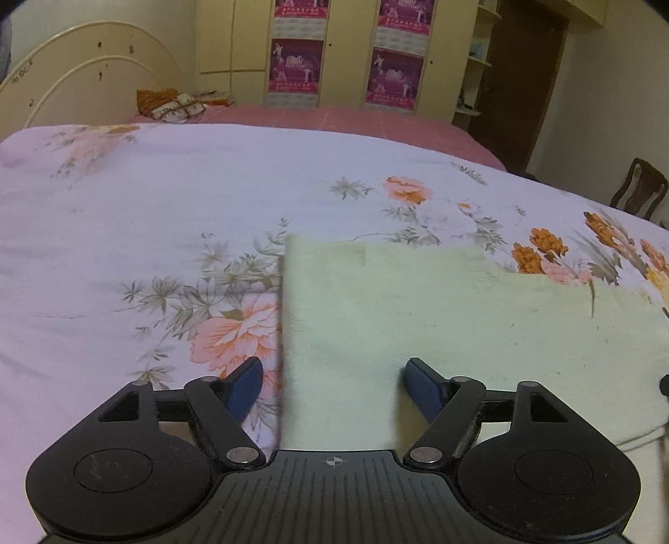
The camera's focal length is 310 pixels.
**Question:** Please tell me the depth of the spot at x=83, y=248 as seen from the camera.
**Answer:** 0.191 m

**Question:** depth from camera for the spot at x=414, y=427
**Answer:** 0.126 m

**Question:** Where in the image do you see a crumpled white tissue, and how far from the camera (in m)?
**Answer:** crumpled white tissue not found

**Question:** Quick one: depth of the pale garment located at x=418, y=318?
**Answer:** 0.183 m

